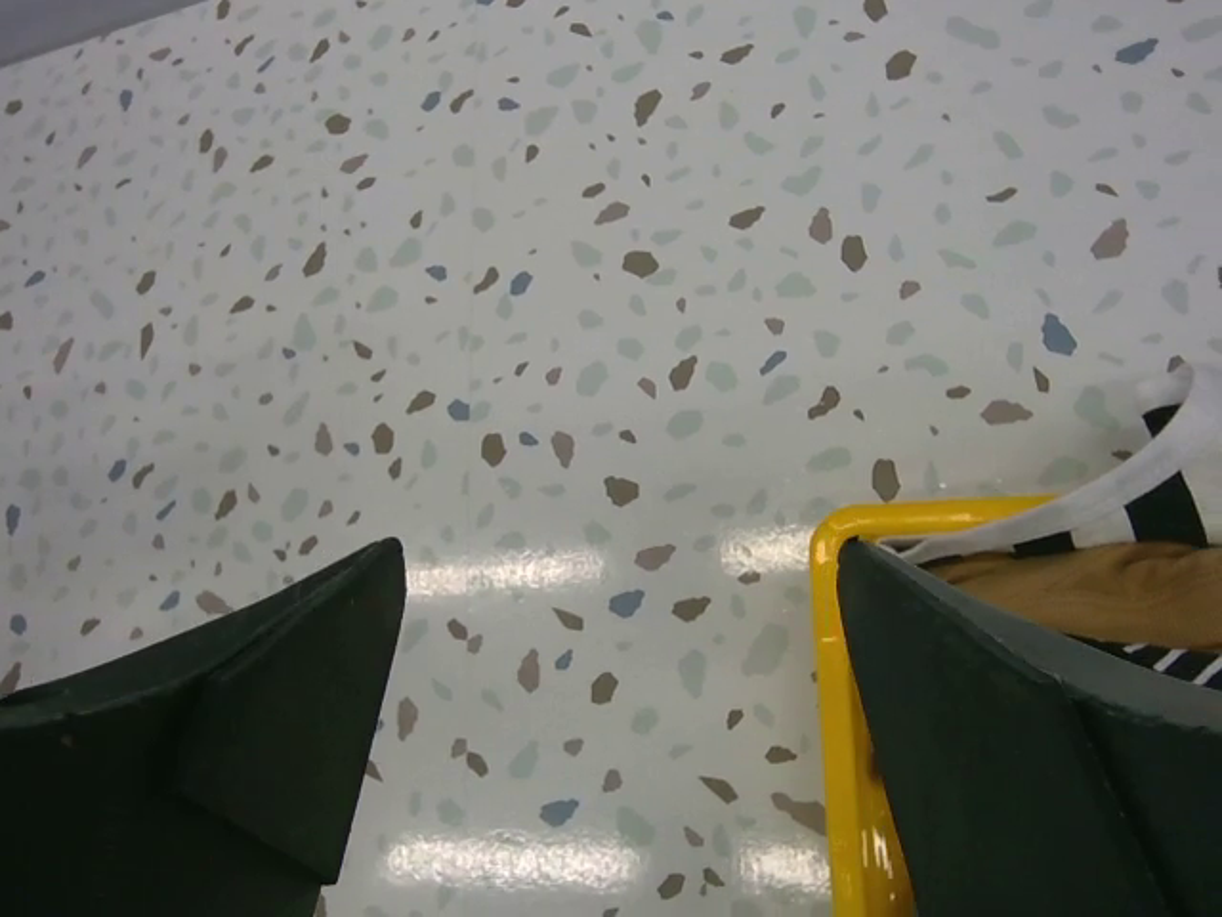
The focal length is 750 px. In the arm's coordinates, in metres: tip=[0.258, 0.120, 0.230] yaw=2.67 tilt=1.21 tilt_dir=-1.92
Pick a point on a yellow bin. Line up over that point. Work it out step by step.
Yellow bin: pixel (871, 887)
Where the gripper would land: (765, 648)
Gap right in the picture ≈ 0.039 m
Gap up in the picture ≈ -0.088 m
Picture right, in the arm's axes = (cos(yaw), sin(yaw)) = (cos(2.67), sin(2.67)) = (-0.891, 0.454)
Picture up, in the arm's axes = (-sin(yaw), cos(yaw)) = (-0.454, -0.891)
Move = gap right * picture right + gap up * picture up = 0.039 * (-0.891, 0.454) + (-0.088) * (-0.454, -0.891) = (0.005, 0.096) m
Goal = tip + move = (0.258, 0.120) + (0.005, 0.096) = (0.263, 0.216) m
Length of the move = sqrt(0.005^2 + 0.096^2) = 0.096 m
Already lined up (within 0.02 m)? 0.096 >= 0.02, so no
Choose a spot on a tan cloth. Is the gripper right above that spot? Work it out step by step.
Tan cloth: pixel (1152, 591)
Where the gripper would land: (765, 648)
Gap right in the picture ≈ 0.140 m
Gap up in the picture ≈ 0.011 m
Picture right, in the arm's axes = (cos(yaw), sin(yaw)) = (cos(2.67), sin(2.67)) = (-0.891, 0.454)
Picture up, in the arm's axes = (-sin(yaw), cos(yaw)) = (-0.454, -0.891)
Move = gap right * picture right + gap up * picture up = 0.140 * (-0.891, 0.454) + 0.011 * (-0.454, -0.891) = (-0.130, 0.054) m
Goal = tip + move = (0.258, 0.120) + (-0.130, 0.054) = (0.128, 0.174) m
Length of the move = sqrt((-0.130)^2 + 0.054^2) = 0.141 m
Lined up (within 0.02 m)? 0.141 >= 0.02, so no
